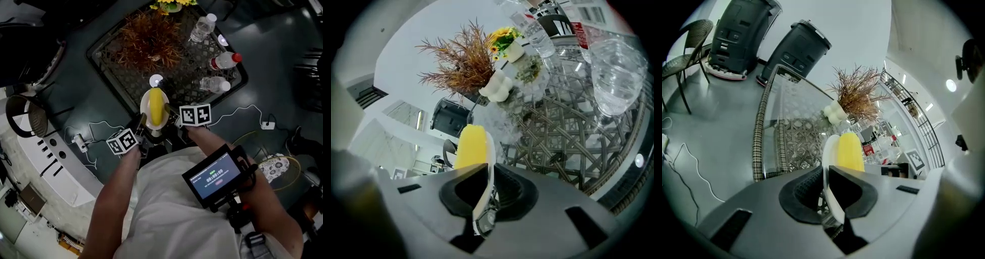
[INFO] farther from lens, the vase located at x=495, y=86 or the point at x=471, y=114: the point at x=471, y=114
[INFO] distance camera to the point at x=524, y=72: 23.2 cm
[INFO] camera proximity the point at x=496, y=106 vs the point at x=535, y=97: the point at x=535, y=97
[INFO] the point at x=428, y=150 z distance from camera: 375.0 cm
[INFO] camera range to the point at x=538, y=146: 12.7 cm
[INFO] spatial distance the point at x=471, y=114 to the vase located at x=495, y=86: 33.4 cm
